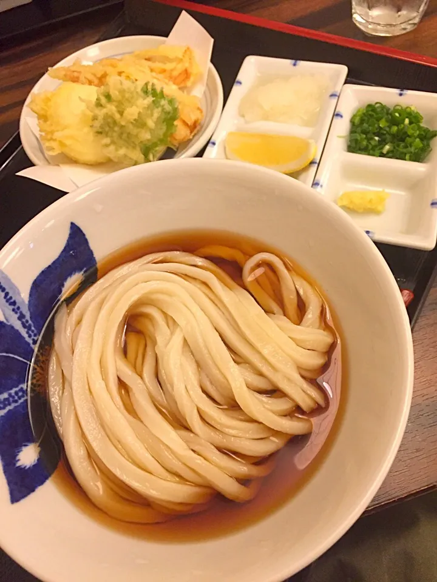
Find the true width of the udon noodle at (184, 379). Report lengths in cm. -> Something like 14.7 centimetres.
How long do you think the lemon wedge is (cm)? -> My estimate is 6.1 centimetres.
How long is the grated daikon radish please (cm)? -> 6.2 centimetres end to end.
